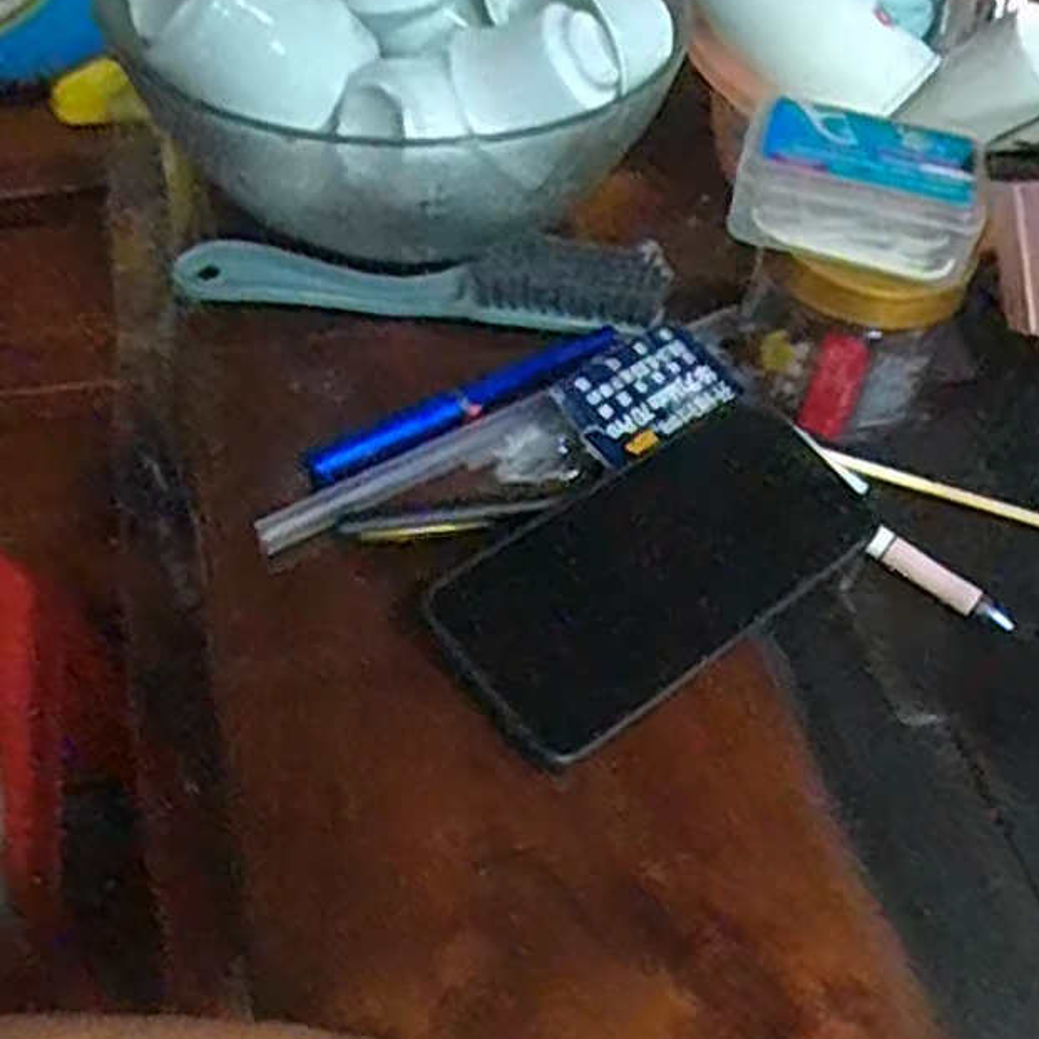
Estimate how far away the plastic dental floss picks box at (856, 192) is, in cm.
45.7
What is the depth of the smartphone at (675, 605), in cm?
41.9
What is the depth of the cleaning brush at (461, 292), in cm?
49.7
